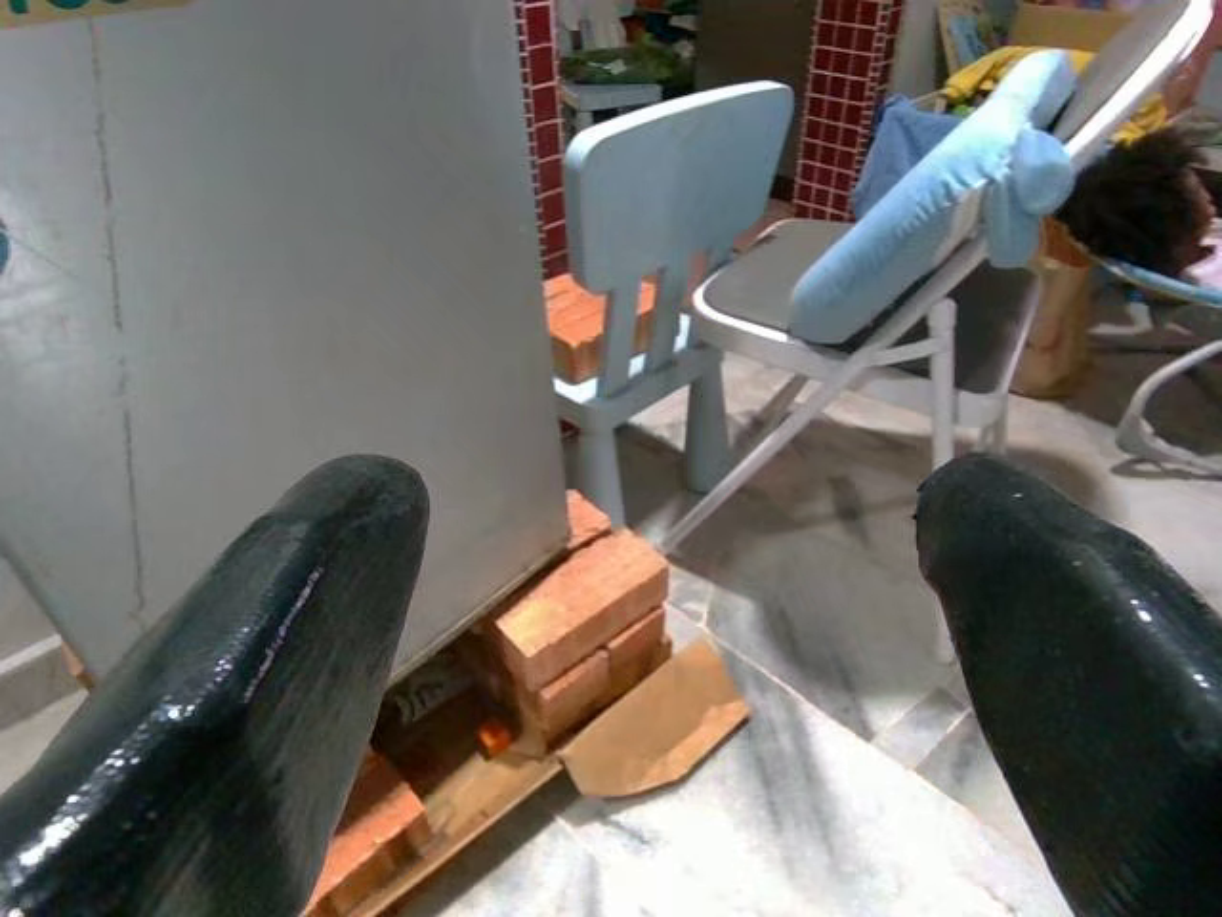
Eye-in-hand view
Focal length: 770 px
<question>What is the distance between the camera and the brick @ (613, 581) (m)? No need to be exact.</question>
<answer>Its depth is about 0.87 meters.</answer>
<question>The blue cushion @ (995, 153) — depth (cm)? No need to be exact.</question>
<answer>About 65 centimeters.</answer>
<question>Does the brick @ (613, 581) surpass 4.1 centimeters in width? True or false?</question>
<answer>true</answer>
